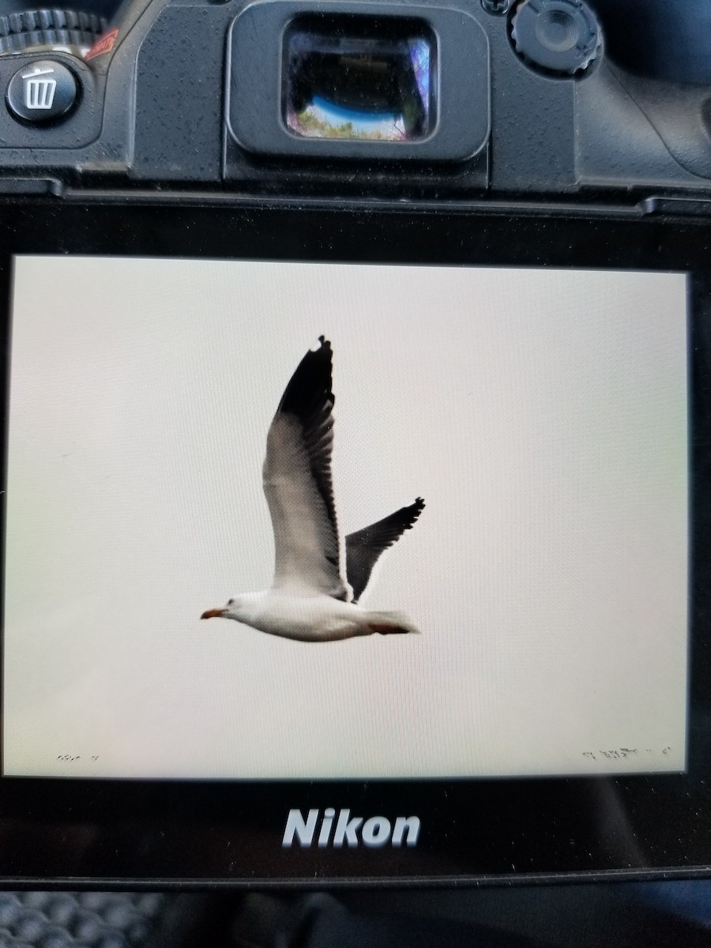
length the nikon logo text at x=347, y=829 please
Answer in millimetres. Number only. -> 13
